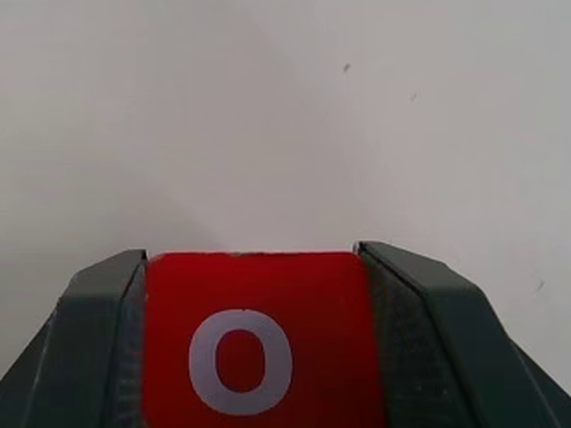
What's the z-distance of the spot at pixel (503, 354) from the camera?
[A] 2.6 cm
[B] 4.3 cm
[C] 7.1 cm
[D] 11.5 cm
[C] 7.1 cm
What's the z-distance of the spot at pixel (417, 387) from the camera?
[A] 11.4 cm
[B] 7.9 cm
[B] 7.9 cm
What's the z-distance of the spot at pixel (286, 346) from the camera?
[A] 5.4 cm
[B] 3.1 cm
[C] 1.8 cm
[D] 9.3 cm
[D] 9.3 cm
What's the z-distance of the spot at pixel (119, 277) from the camera?
[A] 8.8 cm
[B] 4.3 cm
[C] 6.1 cm
[A] 8.8 cm
What's the z-distance of the spot at pixel (30, 401) from the camera?
[A] 9.2 cm
[B] 6.3 cm
[B] 6.3 cm
